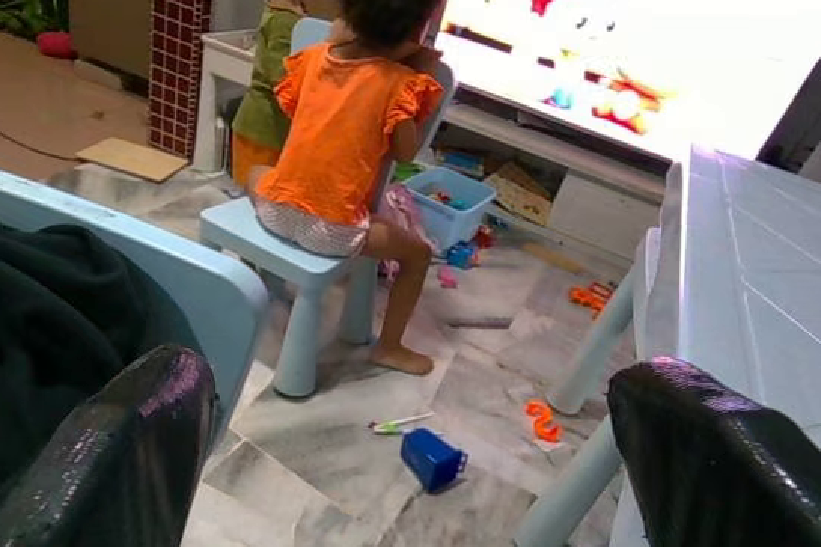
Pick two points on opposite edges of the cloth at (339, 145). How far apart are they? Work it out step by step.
Physical size ~ 28.5 cm
Edge pixels: (316, 215), (370, 59)
Size in the image = sqrt((370 - 316)**2 + (215 - 59)**2) = 165 px
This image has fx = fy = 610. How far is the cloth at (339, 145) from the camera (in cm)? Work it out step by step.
Depth = focal length * physical size / size in the image = 610 * 28.5 / 165 = 105.4 cm
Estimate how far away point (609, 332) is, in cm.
121.9
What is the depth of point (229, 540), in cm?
96.3
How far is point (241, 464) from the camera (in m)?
1.079
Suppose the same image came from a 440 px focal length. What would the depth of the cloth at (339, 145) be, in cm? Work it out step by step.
Depth = focal length * physical size / size in the image = 440 * 28.5 / 165 = 76.0 cm
